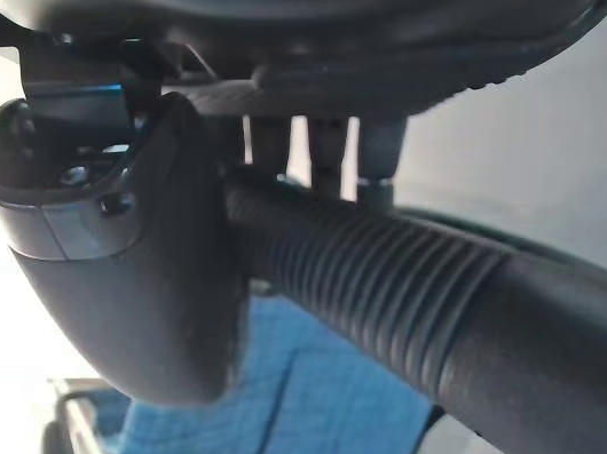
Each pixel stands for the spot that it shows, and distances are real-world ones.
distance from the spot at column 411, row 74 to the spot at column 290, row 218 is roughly 1.5 inches
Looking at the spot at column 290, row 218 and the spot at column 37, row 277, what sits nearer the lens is the spot at column 37, row 277.
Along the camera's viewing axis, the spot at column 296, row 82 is 2.6 inches out.
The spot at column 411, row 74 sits 2.6 inches from the camera.
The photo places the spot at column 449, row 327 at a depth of 2.4 inches.
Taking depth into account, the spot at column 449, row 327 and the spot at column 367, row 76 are 1.9 inches apart.
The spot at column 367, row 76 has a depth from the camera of 2.6 inches.
